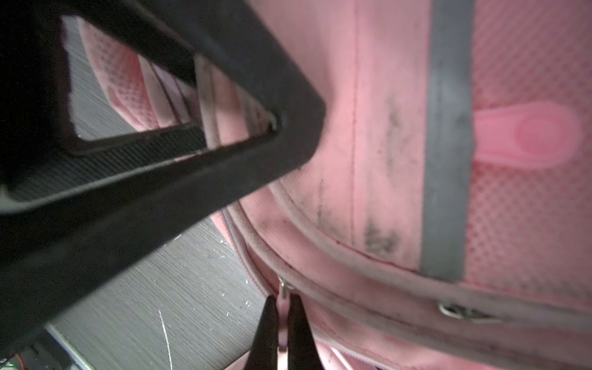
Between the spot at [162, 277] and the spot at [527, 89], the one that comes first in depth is the spot at [527, 89].
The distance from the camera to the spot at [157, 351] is 20 cm.
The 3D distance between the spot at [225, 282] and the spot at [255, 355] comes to 12 cm.
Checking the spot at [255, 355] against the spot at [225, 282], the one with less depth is the spot at [255, 355].
